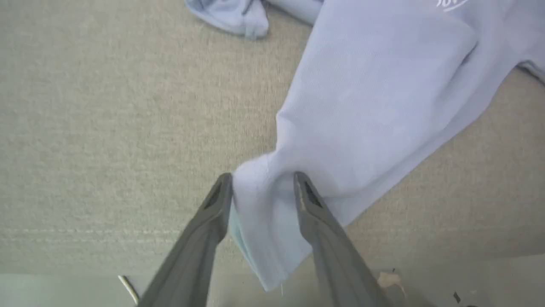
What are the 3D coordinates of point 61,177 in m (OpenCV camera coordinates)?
(-0.150, 0.021, 0.144)

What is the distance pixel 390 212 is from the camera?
166 mm

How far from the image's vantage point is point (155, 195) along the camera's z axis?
0.150m

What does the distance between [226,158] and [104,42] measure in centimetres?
11.8

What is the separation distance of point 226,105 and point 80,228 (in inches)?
5.30

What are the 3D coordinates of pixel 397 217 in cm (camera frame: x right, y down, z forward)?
(10.2, 5.5, 16.6)

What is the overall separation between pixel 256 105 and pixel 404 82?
10.9 cm

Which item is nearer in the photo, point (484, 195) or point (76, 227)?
point (76, 227)

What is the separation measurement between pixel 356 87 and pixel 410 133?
55 mm

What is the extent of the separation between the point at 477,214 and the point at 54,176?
34.0cm

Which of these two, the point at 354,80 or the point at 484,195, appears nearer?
the point at 354,80

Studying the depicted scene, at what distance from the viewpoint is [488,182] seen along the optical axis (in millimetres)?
180

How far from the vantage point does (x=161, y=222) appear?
149 mm

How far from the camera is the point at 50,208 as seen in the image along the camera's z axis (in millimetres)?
140

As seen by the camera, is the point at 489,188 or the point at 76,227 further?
the point at 489,188

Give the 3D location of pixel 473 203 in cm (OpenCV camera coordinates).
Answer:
(17.8, 4.8, 17.7)

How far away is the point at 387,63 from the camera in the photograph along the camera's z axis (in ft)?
0.485

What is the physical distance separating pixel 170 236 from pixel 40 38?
0.166m

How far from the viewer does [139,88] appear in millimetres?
158

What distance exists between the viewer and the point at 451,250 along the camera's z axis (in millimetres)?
172

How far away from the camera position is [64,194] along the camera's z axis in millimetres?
143
